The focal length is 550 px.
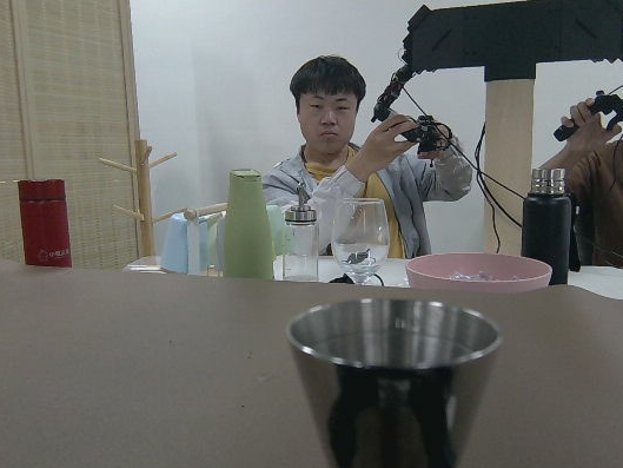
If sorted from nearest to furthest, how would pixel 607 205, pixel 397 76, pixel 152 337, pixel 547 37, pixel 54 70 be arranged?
pixel 152 337 → pixel 547 37 → pixel 397 76 → pixel 607 205 → pixel 54 70

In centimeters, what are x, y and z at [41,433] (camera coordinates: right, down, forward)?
(-15.3, 11.3, 31.5)

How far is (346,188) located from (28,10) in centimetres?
109.1

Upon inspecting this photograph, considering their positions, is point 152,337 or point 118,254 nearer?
point 152,337

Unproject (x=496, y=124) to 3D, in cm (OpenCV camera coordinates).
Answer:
(38.0, -22.5, 111.7)

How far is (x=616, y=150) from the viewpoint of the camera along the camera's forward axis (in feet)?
5.02

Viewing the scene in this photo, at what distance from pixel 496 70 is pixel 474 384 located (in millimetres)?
1117

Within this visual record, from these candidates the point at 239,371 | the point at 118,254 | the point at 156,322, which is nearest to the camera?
the point at 239,371

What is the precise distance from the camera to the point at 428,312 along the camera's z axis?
5.49 inches

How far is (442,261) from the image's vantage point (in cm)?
84.3

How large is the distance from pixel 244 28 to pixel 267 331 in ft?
7.83

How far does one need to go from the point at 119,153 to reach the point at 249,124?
2.836ft

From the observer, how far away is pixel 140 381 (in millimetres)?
383

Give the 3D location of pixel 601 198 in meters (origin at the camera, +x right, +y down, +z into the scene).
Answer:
(0.835, -0.102, 1.553)

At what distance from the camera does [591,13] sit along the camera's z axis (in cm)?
102.7

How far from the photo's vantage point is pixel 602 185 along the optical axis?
154.7cm

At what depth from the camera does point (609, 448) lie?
277 mm

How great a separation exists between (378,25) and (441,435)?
2.53m

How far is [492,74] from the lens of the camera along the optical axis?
110.9 cm

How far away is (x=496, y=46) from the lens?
1097 millimetres

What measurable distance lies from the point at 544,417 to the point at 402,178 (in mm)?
1134

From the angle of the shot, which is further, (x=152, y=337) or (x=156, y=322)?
(x=156, y=322)

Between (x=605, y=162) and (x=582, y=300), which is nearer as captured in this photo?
(x=582, y=300)
